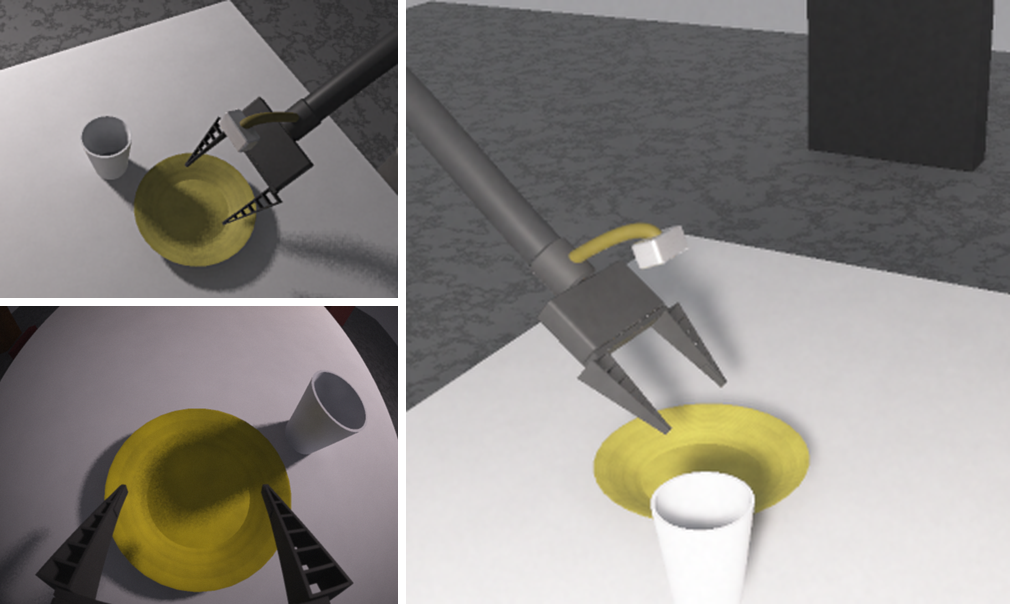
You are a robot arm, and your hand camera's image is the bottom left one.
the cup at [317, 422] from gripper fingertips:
5.6 in
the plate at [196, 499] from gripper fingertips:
2.8 in
